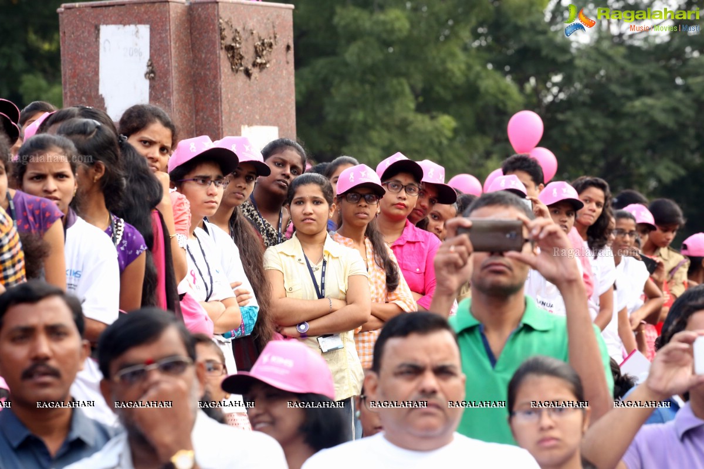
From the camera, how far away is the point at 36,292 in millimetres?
5983

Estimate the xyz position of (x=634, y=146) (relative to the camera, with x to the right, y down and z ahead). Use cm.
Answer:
(536, -168, 3593)

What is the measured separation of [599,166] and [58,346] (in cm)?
3337

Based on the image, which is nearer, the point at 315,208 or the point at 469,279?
the point at 469,279

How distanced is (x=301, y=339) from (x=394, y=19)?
21.9 m

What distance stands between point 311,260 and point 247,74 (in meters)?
4.82

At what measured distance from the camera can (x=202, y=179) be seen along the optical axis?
9.59 m

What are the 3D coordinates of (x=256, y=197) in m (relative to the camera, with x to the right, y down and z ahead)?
(-0.59, -0.23, 11.72)

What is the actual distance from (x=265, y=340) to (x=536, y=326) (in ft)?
11.8

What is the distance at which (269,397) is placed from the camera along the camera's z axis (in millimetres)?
6803

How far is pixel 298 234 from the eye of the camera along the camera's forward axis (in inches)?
406

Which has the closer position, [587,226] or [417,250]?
[417,250]

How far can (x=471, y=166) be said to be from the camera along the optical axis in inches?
1424

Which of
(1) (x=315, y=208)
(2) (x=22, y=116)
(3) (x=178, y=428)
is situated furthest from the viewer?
(2) (x=22, y=116)

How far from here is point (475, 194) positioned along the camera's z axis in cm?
1567

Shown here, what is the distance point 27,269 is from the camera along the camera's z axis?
718 cm

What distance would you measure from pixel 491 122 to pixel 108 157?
29.6 m

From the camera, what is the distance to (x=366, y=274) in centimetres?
1019

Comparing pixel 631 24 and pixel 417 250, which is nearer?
pixel 417 250

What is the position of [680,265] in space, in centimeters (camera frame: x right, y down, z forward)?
(309, 29, 1777)

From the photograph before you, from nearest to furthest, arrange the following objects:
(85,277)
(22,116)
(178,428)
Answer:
1. (178,428)
2. (85,277)
3. (22,116)

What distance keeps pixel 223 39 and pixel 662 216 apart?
533 cm

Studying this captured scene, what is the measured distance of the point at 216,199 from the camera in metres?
9.51
